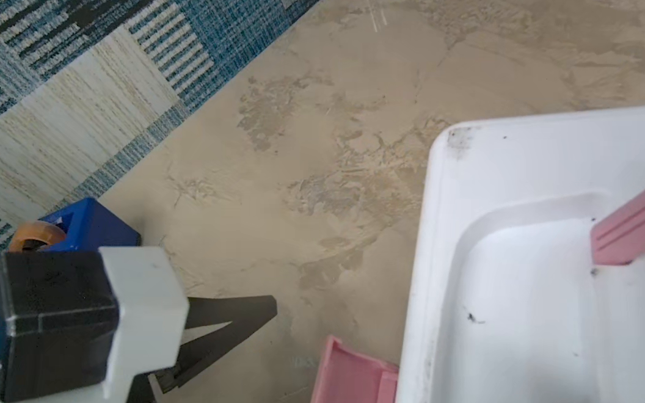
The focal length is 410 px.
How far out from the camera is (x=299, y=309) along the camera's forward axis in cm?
32.9

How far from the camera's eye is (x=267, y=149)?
463 mm

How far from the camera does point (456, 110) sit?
388mm

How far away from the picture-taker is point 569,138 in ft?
0.551

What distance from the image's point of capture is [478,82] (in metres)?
0.398

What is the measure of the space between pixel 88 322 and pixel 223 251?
0.280 meters

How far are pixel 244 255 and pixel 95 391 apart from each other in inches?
9.96

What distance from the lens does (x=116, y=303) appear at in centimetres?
12.6

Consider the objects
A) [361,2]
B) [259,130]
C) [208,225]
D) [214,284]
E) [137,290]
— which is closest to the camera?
[137,290]

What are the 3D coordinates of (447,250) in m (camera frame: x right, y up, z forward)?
(0.051, -0.019, 0.161)

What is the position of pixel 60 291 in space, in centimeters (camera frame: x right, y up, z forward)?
(-7.1, -2.4, 12.3)

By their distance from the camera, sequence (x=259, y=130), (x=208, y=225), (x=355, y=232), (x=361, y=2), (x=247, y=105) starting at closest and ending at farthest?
1. (x=355, y=232)
2. (x=208, y=225)
3. (x=259, y=130)
4. (x=247, y=105)
5. (x=361, y=2)

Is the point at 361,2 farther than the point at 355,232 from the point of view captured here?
Yes

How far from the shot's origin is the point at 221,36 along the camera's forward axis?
2.062 feet

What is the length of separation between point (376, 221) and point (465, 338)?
20.1 cm

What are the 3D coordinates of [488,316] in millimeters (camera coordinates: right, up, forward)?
(65, -42, 152)

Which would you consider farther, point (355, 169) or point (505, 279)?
point (355, 169)

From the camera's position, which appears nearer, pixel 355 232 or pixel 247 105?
pixel 355 232

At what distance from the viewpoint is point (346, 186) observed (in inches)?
15.20

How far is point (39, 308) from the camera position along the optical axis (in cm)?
11.6

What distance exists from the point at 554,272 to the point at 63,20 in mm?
566

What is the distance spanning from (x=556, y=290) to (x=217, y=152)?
1.352 ft

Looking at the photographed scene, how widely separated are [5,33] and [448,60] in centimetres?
46.8
